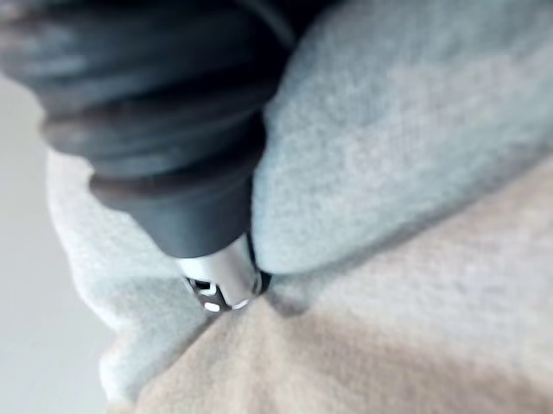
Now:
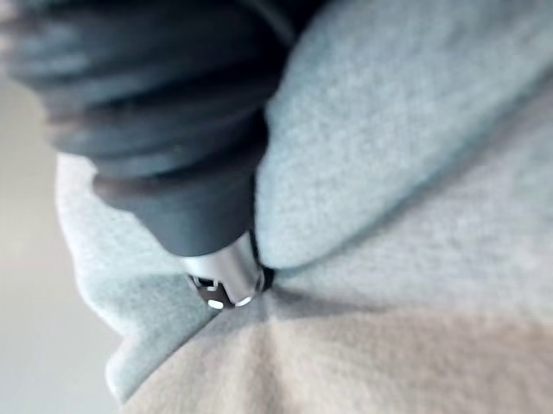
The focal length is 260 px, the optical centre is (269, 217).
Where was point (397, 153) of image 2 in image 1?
moved
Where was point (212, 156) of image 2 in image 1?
on the gripper
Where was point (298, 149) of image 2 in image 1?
moved
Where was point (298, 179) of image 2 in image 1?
moved
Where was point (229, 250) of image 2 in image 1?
moved
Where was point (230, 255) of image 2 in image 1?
moved
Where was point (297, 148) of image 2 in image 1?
moved
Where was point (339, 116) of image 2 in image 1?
moved
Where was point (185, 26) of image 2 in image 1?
on the gripper
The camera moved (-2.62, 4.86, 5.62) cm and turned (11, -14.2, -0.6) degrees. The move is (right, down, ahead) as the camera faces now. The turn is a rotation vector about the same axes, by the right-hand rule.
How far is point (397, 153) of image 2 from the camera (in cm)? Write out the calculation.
In image 1: it moved, so can't triangulate
Depth ≈ 5.8 cm
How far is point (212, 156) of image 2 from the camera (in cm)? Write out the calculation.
In image 1: it moves with the camera, so can't triangulate
Depth ≈ 6.1 cm
